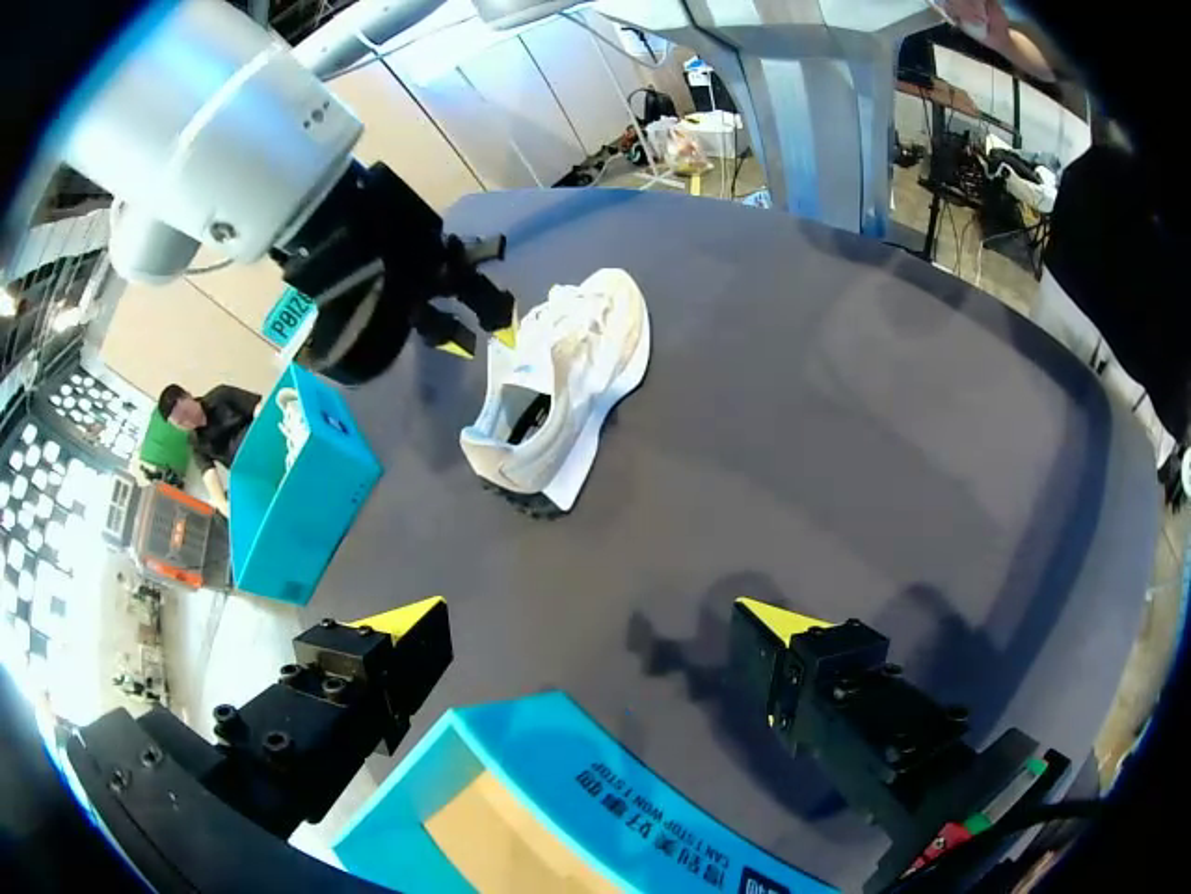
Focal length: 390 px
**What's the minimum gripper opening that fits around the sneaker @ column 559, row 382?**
My estimate is 5.4 in.

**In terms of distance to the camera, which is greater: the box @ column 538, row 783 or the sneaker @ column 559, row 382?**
I think the sneaker.

